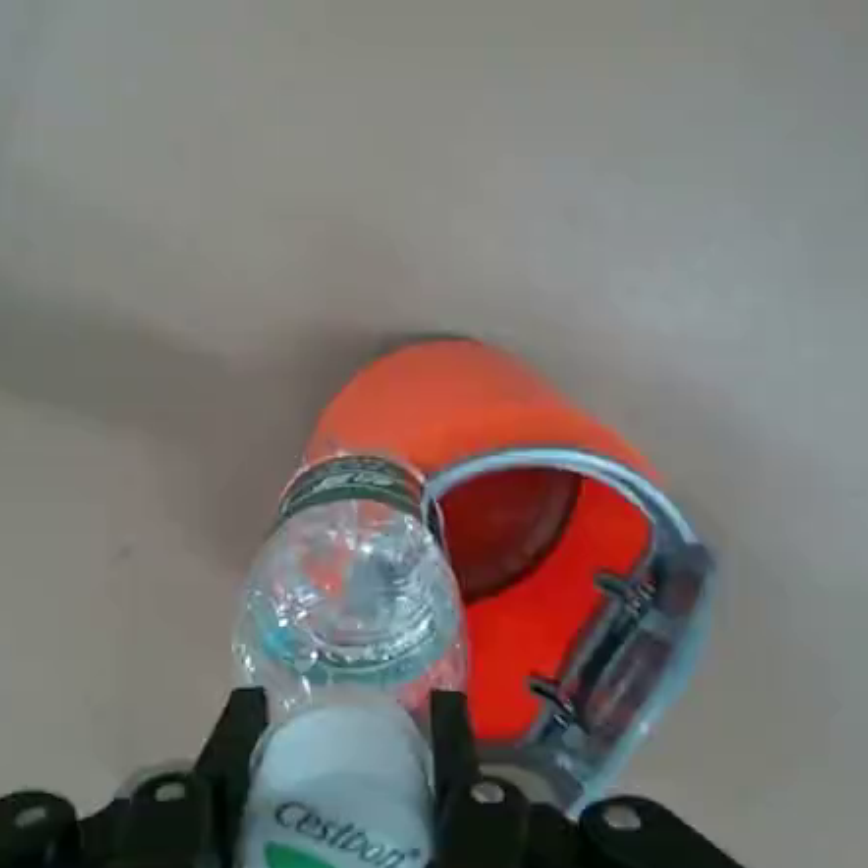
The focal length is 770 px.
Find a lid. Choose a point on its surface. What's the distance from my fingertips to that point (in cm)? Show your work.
Where the fingertips would meet: at (351, 729), depth ≈ 15.6 cm
Lid: at (338, 843), depth ≈ 12.2 cm
Forward = object depth - fingertip depth = 12.2 - 15.6 = -3.4 cm
Right of the fingertips ≈ 0.0 cm
Down from the fingertips ≈ 0.7 cm
Distance = √(forward² + right² + down²) = √((-3.4)² + 0.0² + 0.7²) = 3.5 cm
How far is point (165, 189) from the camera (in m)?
0.442
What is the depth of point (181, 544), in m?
0.517
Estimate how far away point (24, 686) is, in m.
0.540
